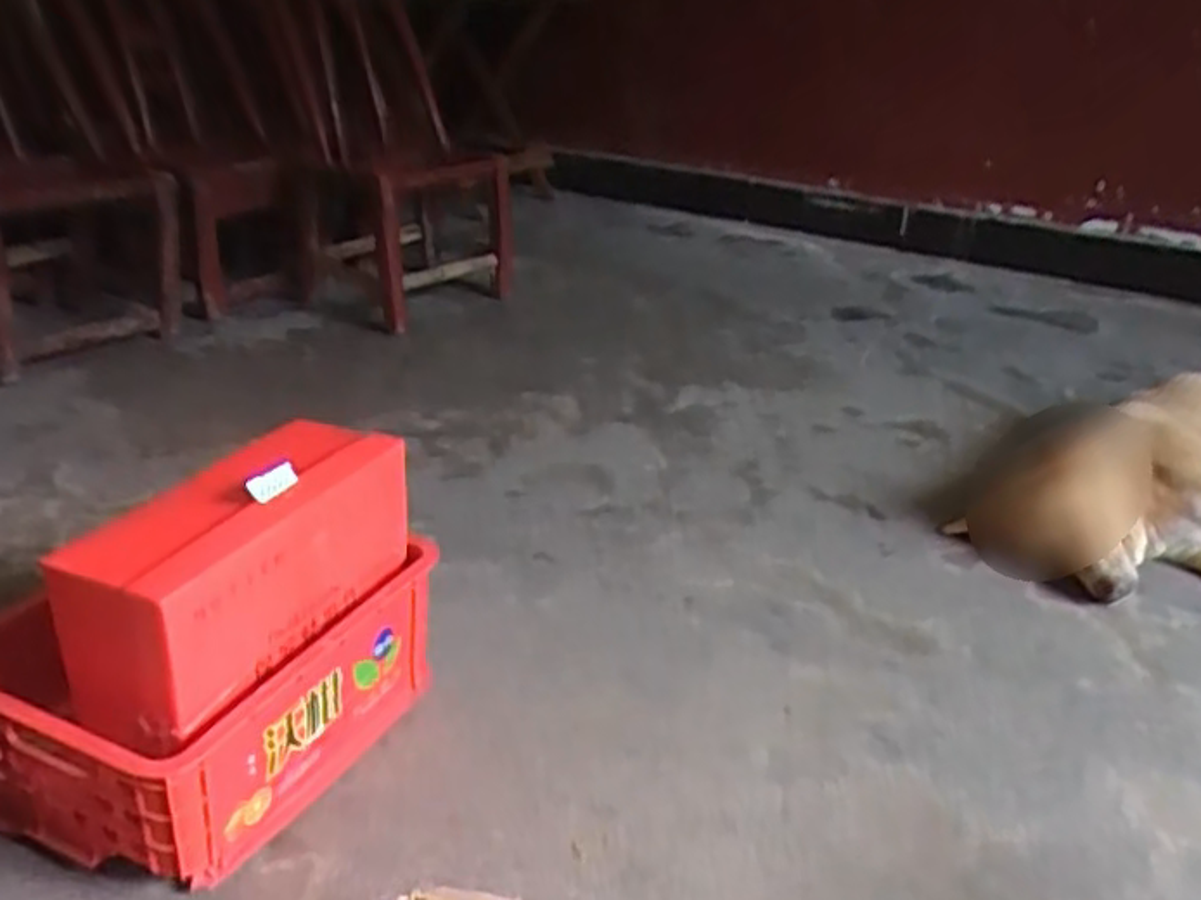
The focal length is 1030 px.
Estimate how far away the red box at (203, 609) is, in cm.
86.4
